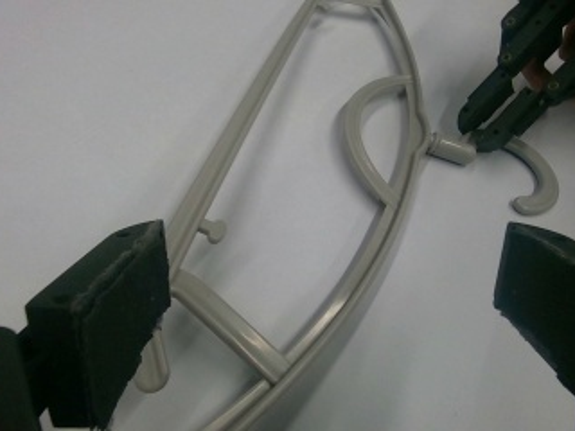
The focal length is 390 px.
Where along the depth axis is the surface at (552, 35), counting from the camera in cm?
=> 23 centimeters.
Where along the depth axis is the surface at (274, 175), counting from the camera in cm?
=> 21 centimeters.
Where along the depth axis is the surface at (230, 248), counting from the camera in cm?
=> 18 centimeters.
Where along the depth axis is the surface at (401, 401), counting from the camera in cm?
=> 15 centimeters.
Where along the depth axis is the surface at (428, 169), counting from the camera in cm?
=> 23 centimeters.
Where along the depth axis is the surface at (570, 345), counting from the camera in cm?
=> 7 centimeters.
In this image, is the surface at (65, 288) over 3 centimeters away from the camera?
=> Yep.
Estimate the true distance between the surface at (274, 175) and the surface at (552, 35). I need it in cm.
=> 19 centimeters.
